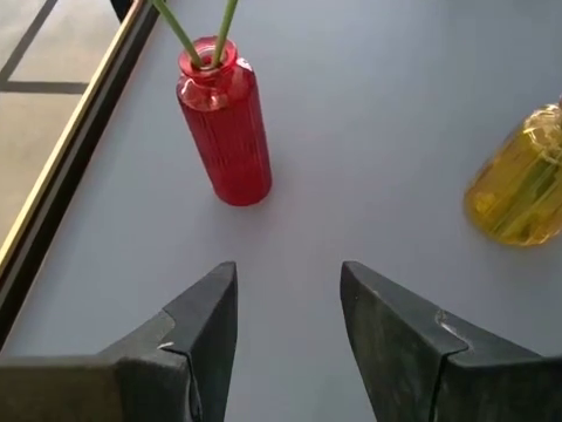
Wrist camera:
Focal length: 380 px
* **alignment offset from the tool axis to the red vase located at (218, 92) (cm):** 3.2 left and 4.7 up
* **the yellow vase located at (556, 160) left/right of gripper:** right
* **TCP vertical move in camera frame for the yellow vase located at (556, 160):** up
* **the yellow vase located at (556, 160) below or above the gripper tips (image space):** above
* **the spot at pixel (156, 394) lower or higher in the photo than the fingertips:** lower
